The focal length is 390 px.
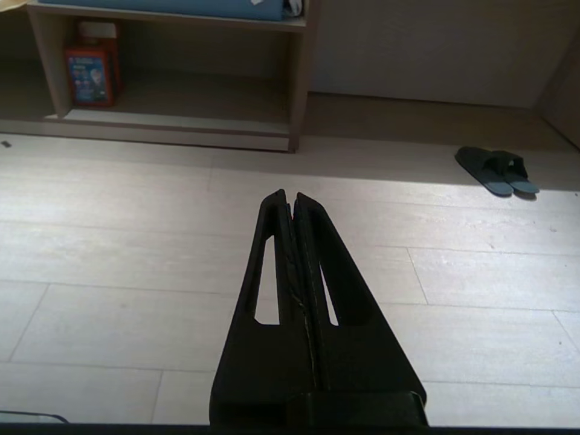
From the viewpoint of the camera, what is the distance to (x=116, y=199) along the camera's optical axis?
3.632 ft

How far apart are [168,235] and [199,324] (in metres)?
0.296

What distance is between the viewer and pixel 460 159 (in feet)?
4.868

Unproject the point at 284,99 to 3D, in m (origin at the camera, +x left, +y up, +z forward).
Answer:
(0.023, 0.463, 1.543)

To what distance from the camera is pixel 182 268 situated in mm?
949

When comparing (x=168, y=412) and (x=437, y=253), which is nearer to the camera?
(x=168, y=412)

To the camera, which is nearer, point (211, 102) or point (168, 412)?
point (168, 412)

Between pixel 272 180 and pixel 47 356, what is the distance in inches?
30.89

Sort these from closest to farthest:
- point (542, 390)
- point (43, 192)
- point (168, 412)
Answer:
point (168, 412)
point (542, 390)
point (43, 192)

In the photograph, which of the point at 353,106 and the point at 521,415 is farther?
the point at 353,106

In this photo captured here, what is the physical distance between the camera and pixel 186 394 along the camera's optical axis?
0.723m

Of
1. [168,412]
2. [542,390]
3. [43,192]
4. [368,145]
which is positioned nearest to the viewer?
[168,412]

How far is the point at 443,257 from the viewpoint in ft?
3.614

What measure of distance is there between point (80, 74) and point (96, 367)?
1.004 m

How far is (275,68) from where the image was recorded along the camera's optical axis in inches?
66.35

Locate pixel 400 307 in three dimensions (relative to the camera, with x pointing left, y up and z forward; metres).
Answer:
(-0.262, -0.214, 0.950)

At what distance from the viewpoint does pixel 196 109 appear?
1415 mm

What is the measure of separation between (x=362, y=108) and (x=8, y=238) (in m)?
1.407

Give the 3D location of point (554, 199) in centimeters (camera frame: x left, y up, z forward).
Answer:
(-89.2, 6.0, 138.0)

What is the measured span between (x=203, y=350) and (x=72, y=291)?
33.8cm

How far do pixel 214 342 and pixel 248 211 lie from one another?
428 millimetres

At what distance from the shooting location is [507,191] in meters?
1.364

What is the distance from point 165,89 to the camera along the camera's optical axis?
4.926ft
